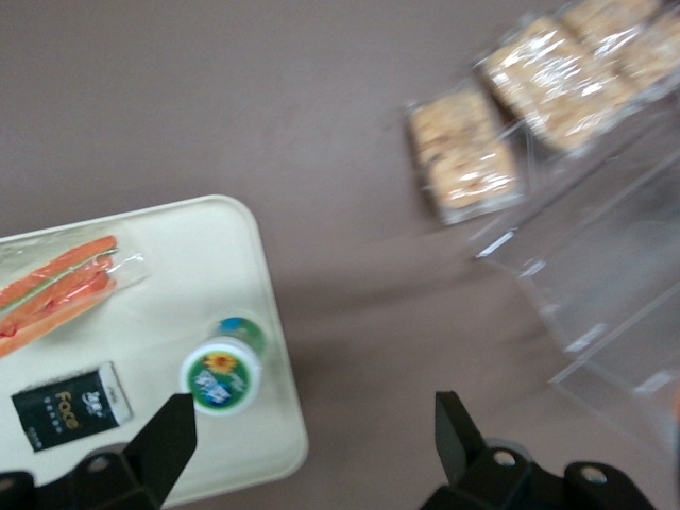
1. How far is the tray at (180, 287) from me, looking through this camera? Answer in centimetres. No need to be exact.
Roughly 36 cm.
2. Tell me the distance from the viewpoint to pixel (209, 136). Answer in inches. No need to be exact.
Roughly 14 in.
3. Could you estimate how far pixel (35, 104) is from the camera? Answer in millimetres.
Roughly 338 mm.
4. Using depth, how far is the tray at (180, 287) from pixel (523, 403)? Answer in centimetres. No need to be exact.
Roughly 35 cm.
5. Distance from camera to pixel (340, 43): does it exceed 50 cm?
Nope.
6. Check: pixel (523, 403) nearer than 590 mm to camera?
Yep.
